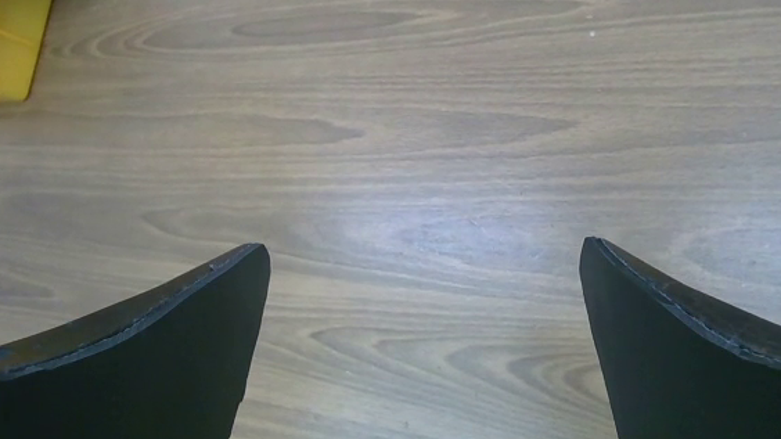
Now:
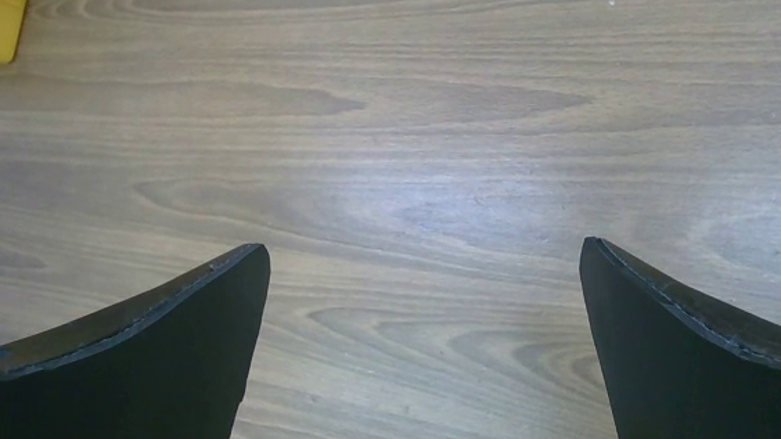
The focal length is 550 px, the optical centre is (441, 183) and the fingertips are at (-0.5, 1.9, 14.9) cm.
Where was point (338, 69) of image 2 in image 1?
[337, 100]
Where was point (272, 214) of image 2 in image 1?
[274, 239]
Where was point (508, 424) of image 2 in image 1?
[505, 436]
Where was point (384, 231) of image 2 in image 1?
[382, 253]
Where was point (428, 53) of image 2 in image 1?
[422, 83]
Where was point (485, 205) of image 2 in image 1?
[478, 225]
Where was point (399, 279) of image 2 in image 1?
[398, 297]
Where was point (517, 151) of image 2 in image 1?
[507, 173]
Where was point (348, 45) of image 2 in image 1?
[346, 77]
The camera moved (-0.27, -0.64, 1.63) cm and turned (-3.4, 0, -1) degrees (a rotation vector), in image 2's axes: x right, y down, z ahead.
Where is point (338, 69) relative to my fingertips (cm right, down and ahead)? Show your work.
Same point in image 1: (337, 100)
Lens distortion: small
Corrected for the turn = (337, 100) rotated by (3.4, 0, 1) degrees = (338, 64)
Disparity in y = 64 − 69 = -5 px, too small to triangulate
Depth by eye ≈ 34.5 cm
Right of the camera = (x − centre x) × depth / focal length = (338 − 441) × 34.5 / 550 = -6.5 cm
Down from the camera = (y − centre y) × depth / focal length = (69 − 183) × 34.5 / 550 = -7.2 cm
From the fingertips = (right, down, depth) − fingertips = (-6.5, -7.2, 34.5) − (-0.5, 1.9, 14.9) = (-6.0, -9.1, 19.6) cm
Between the fingers? no
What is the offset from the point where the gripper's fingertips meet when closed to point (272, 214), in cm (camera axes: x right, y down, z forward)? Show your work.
Same point in image 1: (274, 239)
Lens distortion: small
Corrected for the turn = (274, 239) rotated by (3.4, 0, 1) degrees = (274, 203)
Disparity in y = 203 − 214 = -11 px
Pixels from centre = 203 − 183 = 20 px
Depth = (focal length × move down − pixels from centre × move ahead) / disparity = (550 × (-0.64) − 20 × 1.63) / (-11) = (-352 − 32.6) / (-11) = -384.6 / (-11) = 35.0 cm
Right of the camera = (x − centre x) × depth / focal length = (272 − 441) × 35.0 / 550 = -10.8 cm
Down from the camera = (y − centre y) × depth / focal length = (214 − 183) × 35.0 / 550 = 2.0 cm
From the fingertips = (right, down, depth) − fingertips = (-10.8, 2.0, 35.0) − (-0.5, 1.9, 14.9) = (-10.3, 0.1, 20.1) cm
Between the fingers? no
